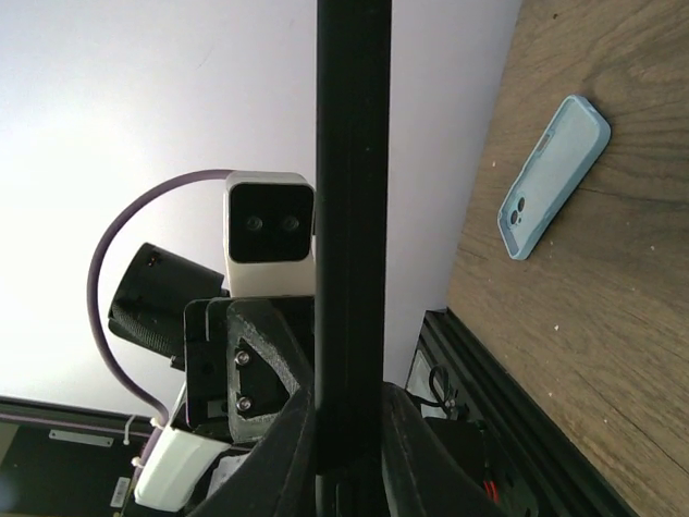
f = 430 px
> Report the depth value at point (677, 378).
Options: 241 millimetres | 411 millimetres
241 millimetres
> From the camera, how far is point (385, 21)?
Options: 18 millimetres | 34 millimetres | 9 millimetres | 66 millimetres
66 millimetres
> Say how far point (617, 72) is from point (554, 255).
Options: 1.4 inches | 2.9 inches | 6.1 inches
6.1 inches
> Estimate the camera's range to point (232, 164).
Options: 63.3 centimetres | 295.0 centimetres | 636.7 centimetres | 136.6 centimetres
63.3 centimetres
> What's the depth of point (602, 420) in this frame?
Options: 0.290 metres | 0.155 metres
0.290 metres
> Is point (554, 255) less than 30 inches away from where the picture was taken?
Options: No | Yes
Yes
